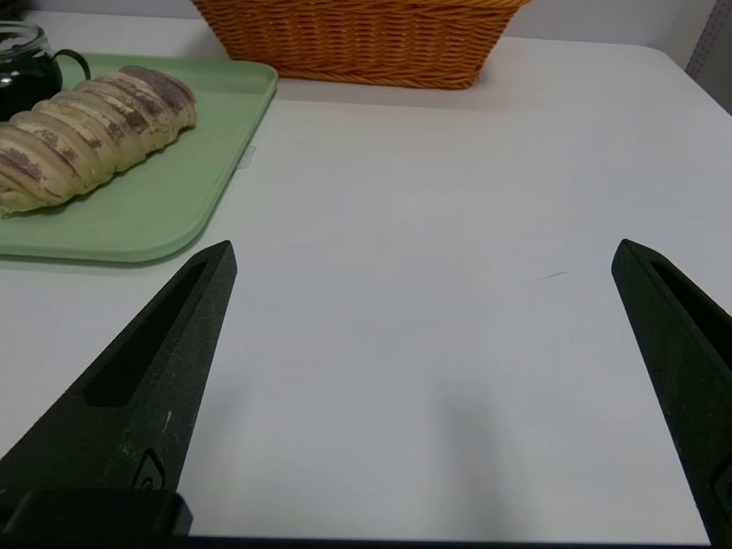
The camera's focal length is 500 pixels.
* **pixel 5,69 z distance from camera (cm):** 35.5
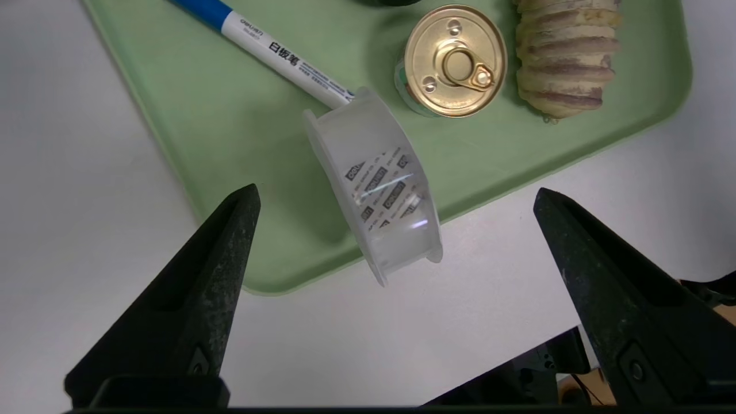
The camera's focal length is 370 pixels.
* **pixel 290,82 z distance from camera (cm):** 24.2
